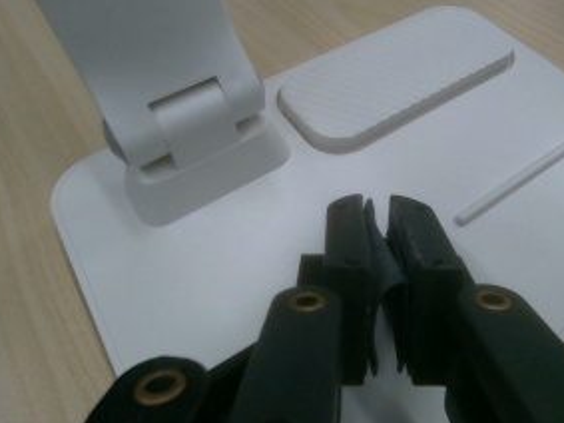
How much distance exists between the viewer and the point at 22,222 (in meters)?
0.15

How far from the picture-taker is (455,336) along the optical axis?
0.07m

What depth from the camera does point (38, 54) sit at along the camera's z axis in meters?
0.21

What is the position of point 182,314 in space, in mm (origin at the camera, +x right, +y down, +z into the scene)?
(-24, 25, 109)

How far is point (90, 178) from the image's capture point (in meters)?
0.13

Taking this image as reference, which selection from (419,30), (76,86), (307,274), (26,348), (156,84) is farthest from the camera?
(76,86)

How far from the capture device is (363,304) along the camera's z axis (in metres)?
0.07

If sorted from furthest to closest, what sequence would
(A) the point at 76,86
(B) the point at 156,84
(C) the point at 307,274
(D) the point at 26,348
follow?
(A) the point at 76,86, (D) the point at 26,348, (B) the point at 156,84, (C) the point at 307,274

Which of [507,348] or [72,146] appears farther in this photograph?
[72,146]

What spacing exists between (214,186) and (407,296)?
0.07 metres

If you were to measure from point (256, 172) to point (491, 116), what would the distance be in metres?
0.08

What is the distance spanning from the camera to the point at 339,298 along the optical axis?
6.7 cm

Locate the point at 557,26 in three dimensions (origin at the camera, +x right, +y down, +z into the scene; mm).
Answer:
(130, -87, 188)

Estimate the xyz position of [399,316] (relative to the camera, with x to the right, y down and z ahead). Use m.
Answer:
(0.021, 0.019, 0.075)

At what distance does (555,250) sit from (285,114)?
8.9 cm

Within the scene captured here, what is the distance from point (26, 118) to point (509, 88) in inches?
7.20

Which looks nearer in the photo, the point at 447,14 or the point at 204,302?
the point at 204,302

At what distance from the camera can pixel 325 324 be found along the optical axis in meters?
0.06

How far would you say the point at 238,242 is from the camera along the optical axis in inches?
4.64

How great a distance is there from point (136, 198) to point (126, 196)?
0.01 m

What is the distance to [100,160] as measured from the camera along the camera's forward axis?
13.8 centimetres

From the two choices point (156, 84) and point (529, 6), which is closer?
point (156, 84)
